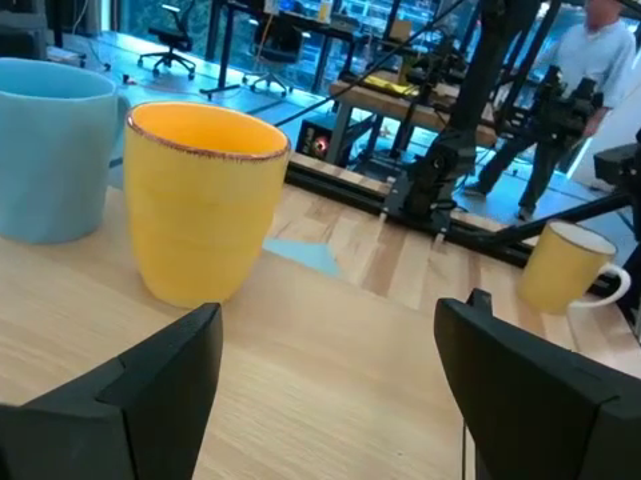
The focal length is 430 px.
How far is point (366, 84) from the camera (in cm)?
210.8
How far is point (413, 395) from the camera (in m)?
0.24
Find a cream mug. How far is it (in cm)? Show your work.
Location: (569, 267)
Endpoints: (560, 312), (597, 234)
Size in the image = √((597 − 560)² + (312 − 234)²) = 86 px
Actual size ≈ 12.8 cm
Depth = focal length × actual size ÷ size in the image = 430 × 12.8 ÷ 86 = 64.0 cm
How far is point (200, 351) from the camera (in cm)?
8.7
